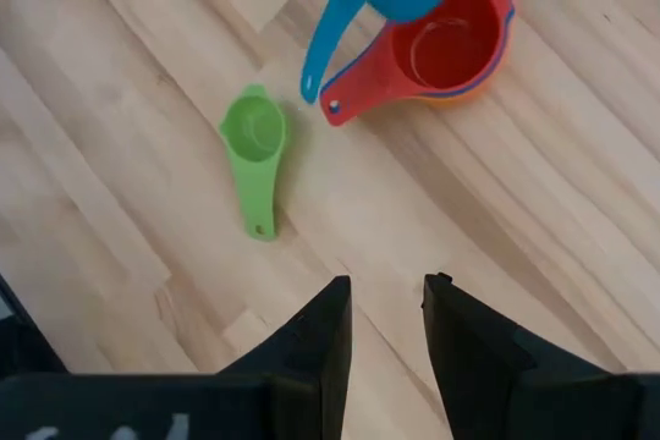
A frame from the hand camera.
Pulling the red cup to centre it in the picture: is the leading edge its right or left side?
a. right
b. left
b.

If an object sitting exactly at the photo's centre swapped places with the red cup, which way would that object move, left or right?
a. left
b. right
b.

